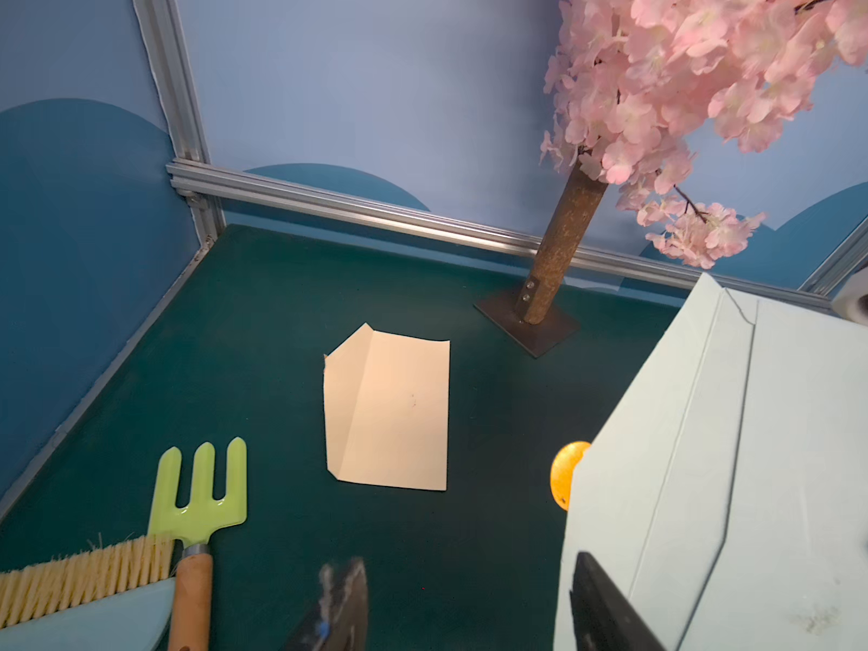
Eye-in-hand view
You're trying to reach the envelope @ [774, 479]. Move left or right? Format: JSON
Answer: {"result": "right"}
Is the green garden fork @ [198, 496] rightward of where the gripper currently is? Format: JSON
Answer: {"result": false}
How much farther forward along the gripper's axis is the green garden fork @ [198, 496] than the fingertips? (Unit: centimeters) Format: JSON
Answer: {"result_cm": 17.2}
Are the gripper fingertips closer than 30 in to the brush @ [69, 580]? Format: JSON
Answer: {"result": true}
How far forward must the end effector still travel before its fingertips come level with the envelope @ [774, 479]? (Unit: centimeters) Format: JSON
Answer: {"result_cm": 5.2}
